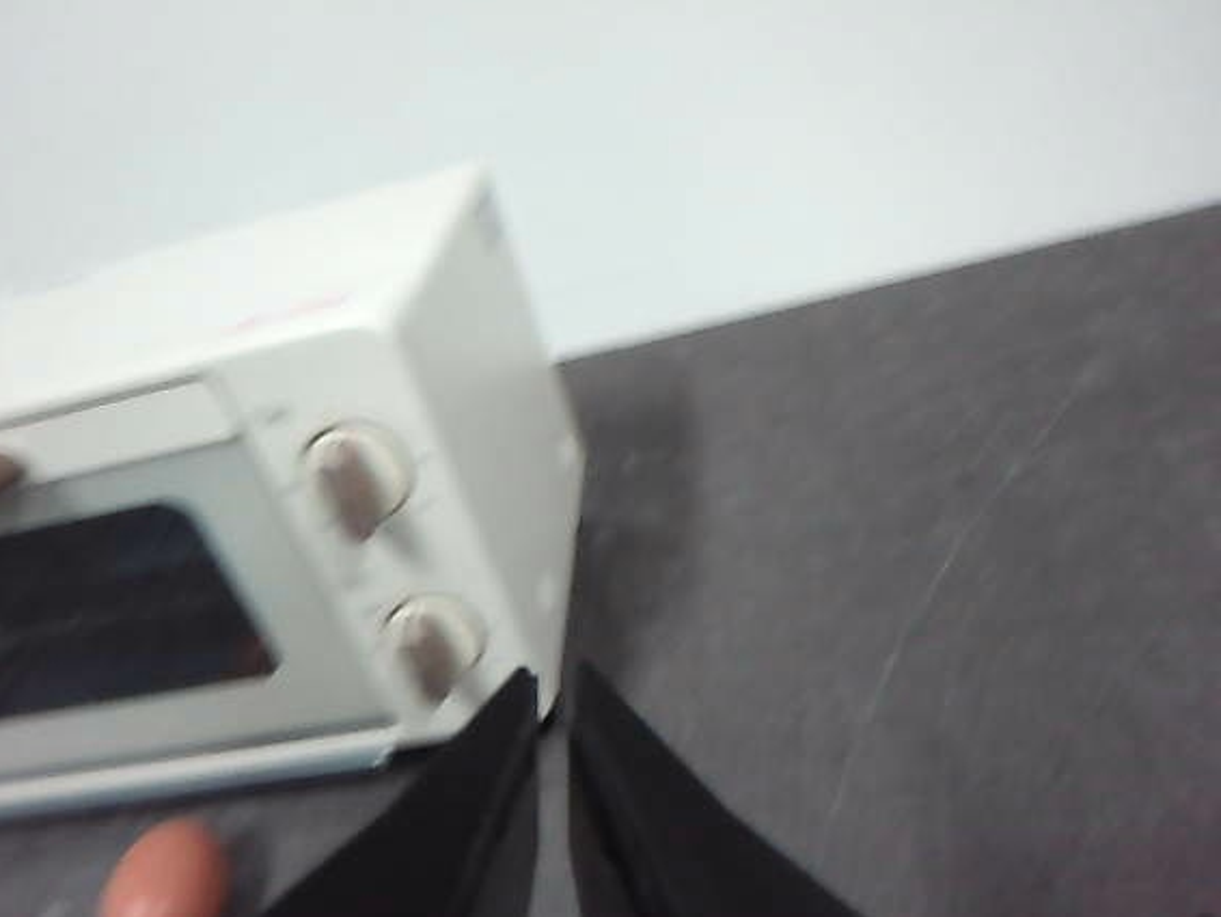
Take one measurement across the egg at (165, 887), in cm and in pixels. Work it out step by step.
Actual span ≈ 4.4 cm
Opposite edges: (104, 887), (227, 887)
Span in the image = 227 - 104 = 123 px
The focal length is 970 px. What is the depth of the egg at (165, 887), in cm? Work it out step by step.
Depth = focal length * actual span / span in the image = 970 * 4.4 / 123 = 34.7 cm
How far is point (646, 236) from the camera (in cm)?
71.9
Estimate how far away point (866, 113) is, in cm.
66.2
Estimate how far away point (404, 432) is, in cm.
31.7
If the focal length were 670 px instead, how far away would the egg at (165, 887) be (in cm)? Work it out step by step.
Depth = focal length * actual span / span in the image = 670 * 4.4 / 123 = 24.0 cm
